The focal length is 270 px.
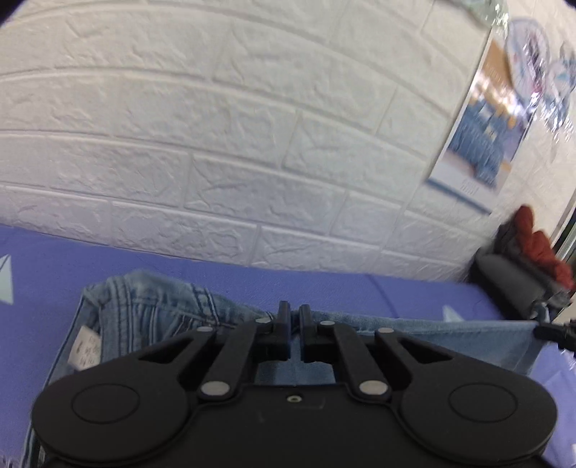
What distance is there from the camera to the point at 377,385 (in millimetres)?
61

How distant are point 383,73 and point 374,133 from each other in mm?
73

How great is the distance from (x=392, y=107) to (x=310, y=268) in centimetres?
24.7

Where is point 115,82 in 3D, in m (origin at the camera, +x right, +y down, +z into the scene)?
(-0.178, -0.161, 0.184)

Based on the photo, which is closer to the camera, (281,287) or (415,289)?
(281,287)

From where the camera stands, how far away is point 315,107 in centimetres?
25.4

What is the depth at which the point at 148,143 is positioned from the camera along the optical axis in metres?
0.235

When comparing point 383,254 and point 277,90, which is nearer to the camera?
point 277,90

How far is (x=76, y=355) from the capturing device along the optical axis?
0.430ft

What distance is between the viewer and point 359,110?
0.866 ft

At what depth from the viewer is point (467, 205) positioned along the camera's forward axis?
38.8cm

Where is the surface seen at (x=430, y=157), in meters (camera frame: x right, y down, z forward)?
(0.185, -0.119, 0.317)

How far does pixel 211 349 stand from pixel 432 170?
0.358 metres

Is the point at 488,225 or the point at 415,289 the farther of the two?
the point at 488,225

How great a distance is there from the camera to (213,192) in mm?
288

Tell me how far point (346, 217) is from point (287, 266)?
10.7cm

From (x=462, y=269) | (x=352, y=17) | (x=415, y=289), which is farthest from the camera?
(x=462, y=269)

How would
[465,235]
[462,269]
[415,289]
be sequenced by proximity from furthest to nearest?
[462,269] → [465,235] → [415,289]

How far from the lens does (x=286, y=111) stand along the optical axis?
25.1 cm

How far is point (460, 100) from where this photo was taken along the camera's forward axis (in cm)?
26.9

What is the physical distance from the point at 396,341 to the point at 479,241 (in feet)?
1.678

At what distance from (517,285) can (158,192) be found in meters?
0.603

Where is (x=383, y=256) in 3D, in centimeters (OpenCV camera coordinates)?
(14.0, 1.8, 41.0)
